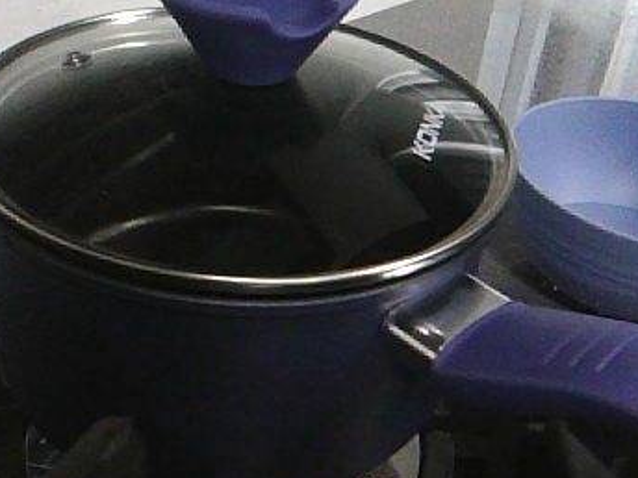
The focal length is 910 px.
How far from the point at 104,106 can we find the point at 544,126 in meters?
0.294

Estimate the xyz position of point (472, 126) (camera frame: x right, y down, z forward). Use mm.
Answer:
(48, -35, 286)

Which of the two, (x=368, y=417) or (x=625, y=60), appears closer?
(x=368, y=417)

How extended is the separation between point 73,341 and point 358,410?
0.078m

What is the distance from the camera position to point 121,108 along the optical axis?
270mm

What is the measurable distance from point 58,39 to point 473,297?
161 mm

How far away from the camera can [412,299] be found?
0.237 meters

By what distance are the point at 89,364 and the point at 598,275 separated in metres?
0.264

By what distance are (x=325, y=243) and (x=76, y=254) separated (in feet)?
0.200

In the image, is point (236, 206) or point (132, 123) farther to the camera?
point (132, 123)

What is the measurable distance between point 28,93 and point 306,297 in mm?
116

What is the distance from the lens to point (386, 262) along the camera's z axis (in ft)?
0.752

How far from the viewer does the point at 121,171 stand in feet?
0.815

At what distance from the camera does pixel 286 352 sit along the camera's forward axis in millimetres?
229

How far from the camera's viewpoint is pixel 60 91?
0.277 m

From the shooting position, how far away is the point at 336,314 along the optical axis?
22.7 centimetres

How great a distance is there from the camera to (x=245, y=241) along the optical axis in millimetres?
230

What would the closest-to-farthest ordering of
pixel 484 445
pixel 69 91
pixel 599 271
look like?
pixel 69 91
pixel 484 445
pixel 599 271

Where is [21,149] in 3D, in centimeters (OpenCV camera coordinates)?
(-8.2, -2.5, 25.5)

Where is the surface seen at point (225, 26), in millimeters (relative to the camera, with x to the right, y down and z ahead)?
(-25, -56, 241)

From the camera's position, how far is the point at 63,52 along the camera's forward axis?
0.967 ft

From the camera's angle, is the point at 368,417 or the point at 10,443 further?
the point at 10,443

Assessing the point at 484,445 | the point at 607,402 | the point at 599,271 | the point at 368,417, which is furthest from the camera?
the point at 599,271
